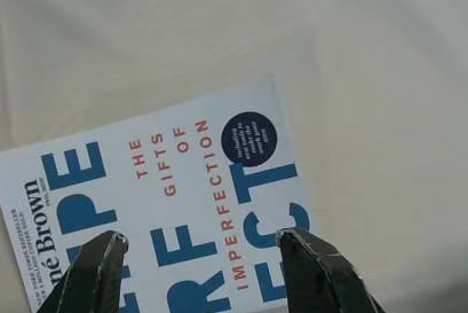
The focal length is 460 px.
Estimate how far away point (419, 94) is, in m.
0.35
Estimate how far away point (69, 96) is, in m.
0.41
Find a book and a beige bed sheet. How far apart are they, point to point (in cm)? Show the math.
Book: pixel (195, 179), depth ≈ 31.4 cm
Beige bed sheet: pixel (390, 30), depth ≈ 37.6 cm
Difference across the image ≈ 20.6 cm
Depth difference = 37.6 - 31.4 = 6.2 cm
Straight-line distance = sqrt(difference across the image^2 + depth difference^2) = sqrt(20.6^2 + 6.2^2) = 21.5 cm
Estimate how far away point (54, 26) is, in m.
0.45
